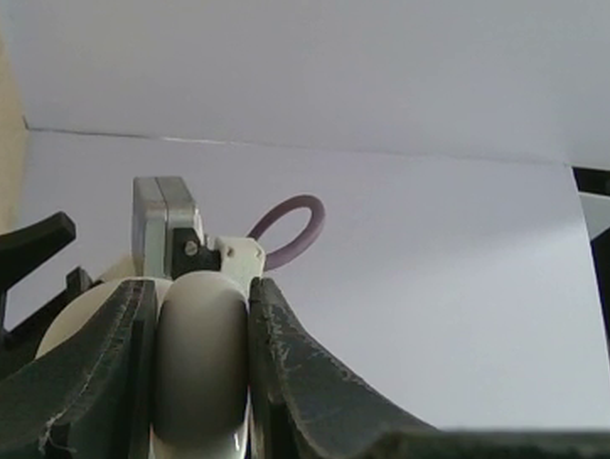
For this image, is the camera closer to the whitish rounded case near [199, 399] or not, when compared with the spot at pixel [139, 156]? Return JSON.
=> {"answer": true}
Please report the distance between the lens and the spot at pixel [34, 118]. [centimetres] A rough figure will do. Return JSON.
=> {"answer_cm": 93}
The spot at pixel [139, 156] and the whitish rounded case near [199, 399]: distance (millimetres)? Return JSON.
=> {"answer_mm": 912}
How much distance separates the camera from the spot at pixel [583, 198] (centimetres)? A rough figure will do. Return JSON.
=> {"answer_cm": 138}
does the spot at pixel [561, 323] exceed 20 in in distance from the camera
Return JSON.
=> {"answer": true}
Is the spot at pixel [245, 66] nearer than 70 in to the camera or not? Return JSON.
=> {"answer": true}
